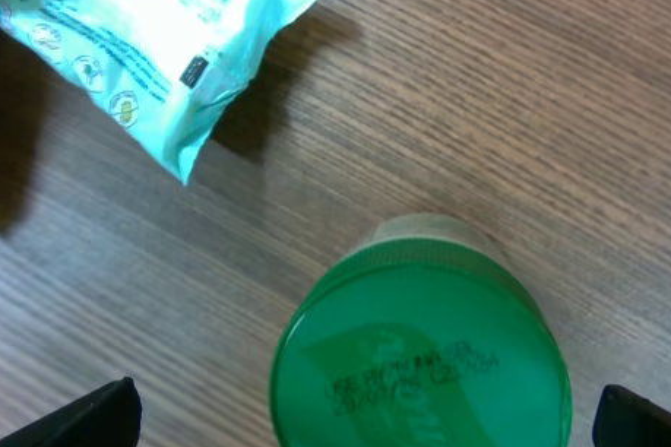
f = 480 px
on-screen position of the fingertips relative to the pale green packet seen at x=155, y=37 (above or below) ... below
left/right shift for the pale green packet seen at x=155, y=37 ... left: 7 centimetres
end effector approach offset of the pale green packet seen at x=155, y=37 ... 10 centimetres
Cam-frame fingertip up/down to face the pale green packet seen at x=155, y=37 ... up
